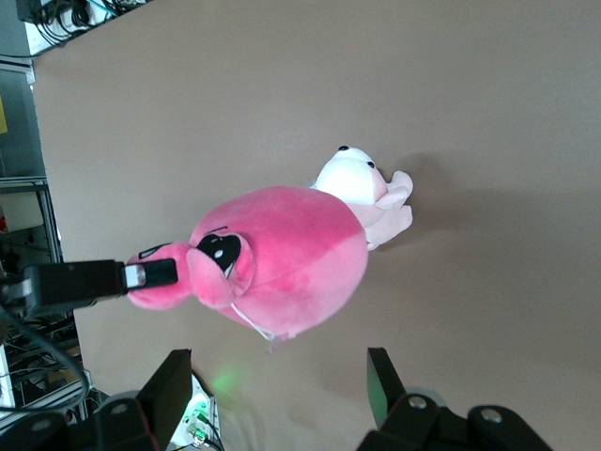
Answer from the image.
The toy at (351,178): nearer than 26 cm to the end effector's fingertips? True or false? False
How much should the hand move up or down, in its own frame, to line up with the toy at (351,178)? Up by 8.7 cm
